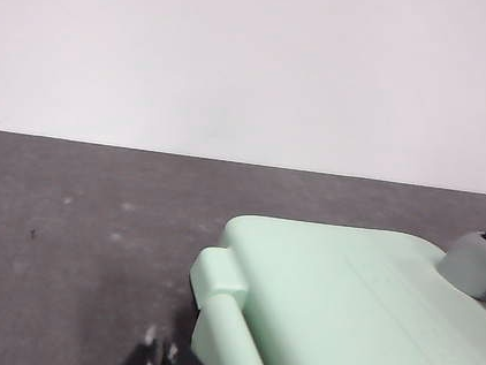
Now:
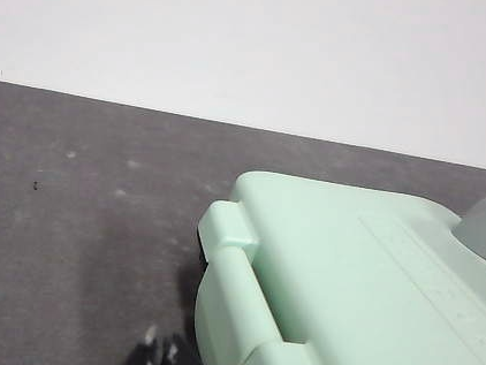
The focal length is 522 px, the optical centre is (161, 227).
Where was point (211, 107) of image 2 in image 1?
[203, 146]
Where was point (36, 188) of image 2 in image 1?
[34, 236]
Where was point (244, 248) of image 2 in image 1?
[234, 294]
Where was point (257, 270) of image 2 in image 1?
[247, 316]
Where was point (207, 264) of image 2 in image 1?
[199, 311]
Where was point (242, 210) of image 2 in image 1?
[231, 256]
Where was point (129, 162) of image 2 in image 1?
[124, 206]
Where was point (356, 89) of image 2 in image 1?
[343, 122]
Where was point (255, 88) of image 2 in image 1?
[244, 125]
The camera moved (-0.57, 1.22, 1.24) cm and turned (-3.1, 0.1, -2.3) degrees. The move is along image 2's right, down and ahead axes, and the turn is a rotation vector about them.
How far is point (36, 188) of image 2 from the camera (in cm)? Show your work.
Match in image 1: (34, 236)
Lens distortion: small
Without the rotation = (34, 236) rotated by (3.1, -0.1, 2.3) degrees = (33, 203)
Disparity in y = 203 - 188 = 15 px
Pixels from centre = 203 - 227 = -24 px
Depth = (focal length * move down - pixels from centre * move ahead) / disparity = (522 * 1.22 - (-24) * 1.24) / 15 = (636.84 - (-29.76)) / 15 = 666.6 / 15 = 44.4 cm
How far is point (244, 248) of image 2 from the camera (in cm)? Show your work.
Match in image 1: (234, 294)
Lens distortion: small
Without the rotation = (234, 294) rotated by (3.1, -0.1, 2.3) degrees = (230, 268)
Disparity in y = 268 - 248 = 20 px
Pixels from centre = 268 - 227 = 41 px
Depth = (focal length * move down - pixels from centre * move ahead) / disparity = (522 * 1.22 - 41 * 1.24) / 20 = (636.84 - 50.84) / 20 = 586 / 20 = 29.3 cm
